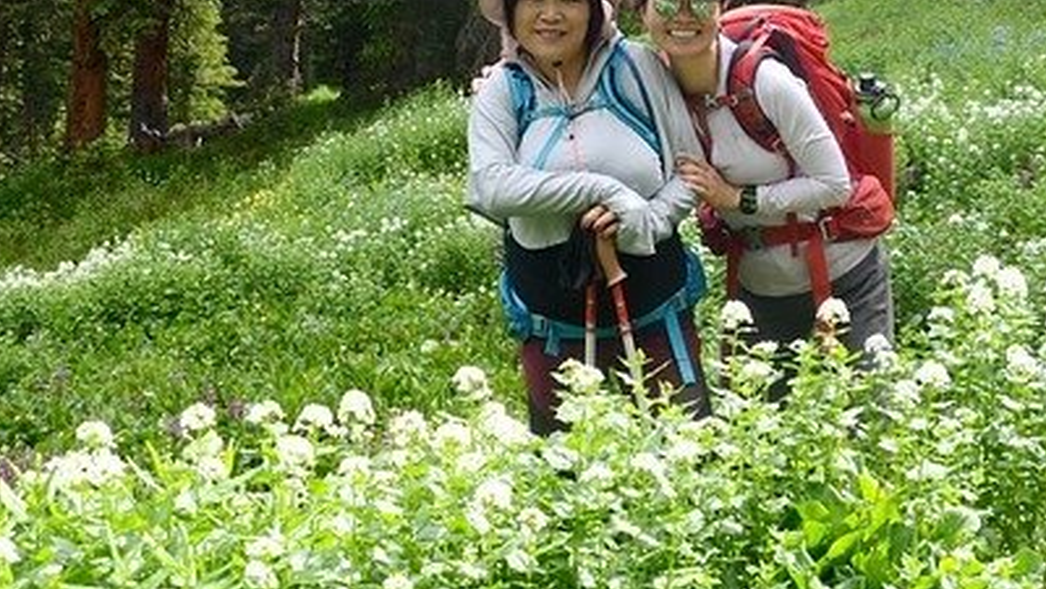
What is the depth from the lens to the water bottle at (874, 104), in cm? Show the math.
Edges: (877, 75), (877, 134)
Real size across the line of sight ≈ 22.5 cm
Size in the image = 134 - 75 = 59 px
Focal length ≈ 1150 px
Distance = focal length · real size / size in the image = 1150 · 22.5 / 59 = 438.6 cm
